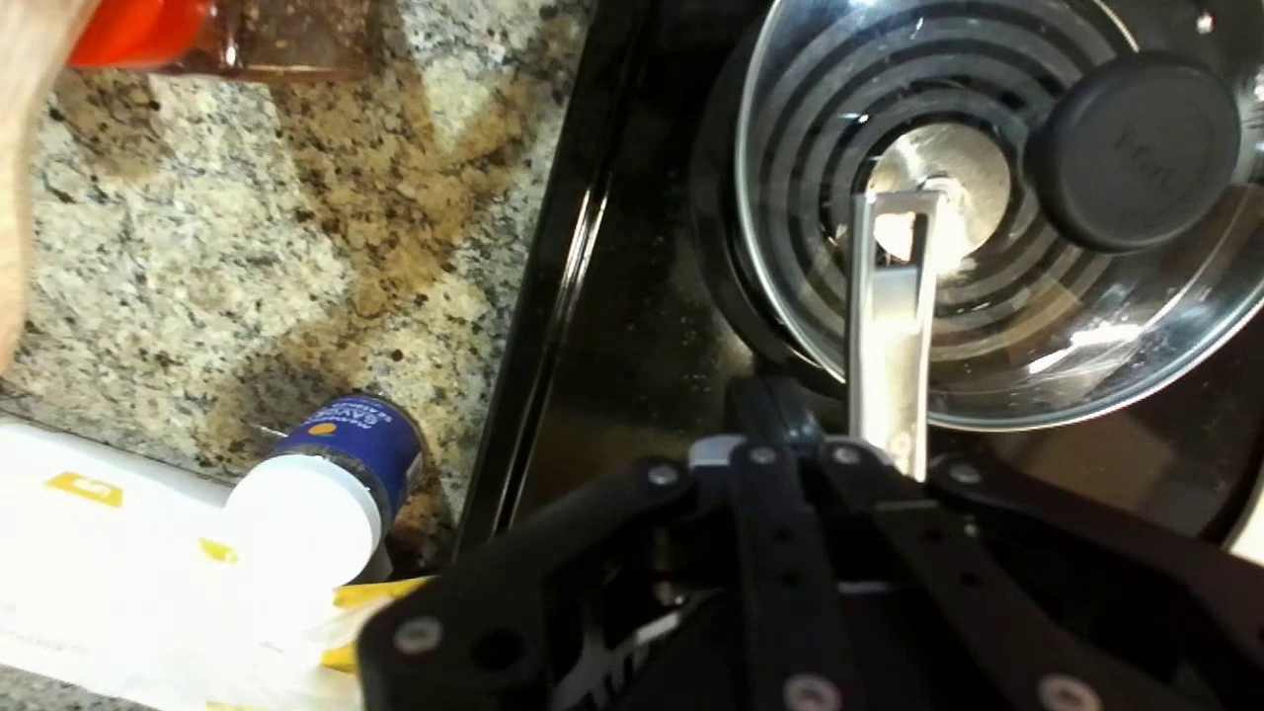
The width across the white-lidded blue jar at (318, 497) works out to 6.6 centimeters.
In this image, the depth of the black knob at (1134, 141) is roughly 19.4 centimeters.
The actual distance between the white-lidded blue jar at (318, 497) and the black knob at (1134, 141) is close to 32.1 centimeters.
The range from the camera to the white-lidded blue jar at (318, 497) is 31.7 centimeters.
